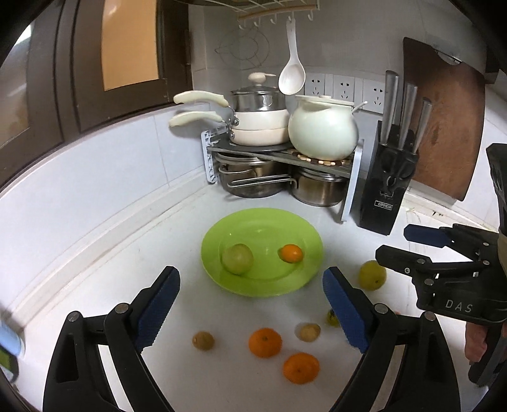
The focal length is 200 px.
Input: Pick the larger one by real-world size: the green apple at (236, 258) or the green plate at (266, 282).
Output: the green plate
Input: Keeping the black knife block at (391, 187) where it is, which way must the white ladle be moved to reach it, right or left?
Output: right
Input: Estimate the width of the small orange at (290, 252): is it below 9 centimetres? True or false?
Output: true
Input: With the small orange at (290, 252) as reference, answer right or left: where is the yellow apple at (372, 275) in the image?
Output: right
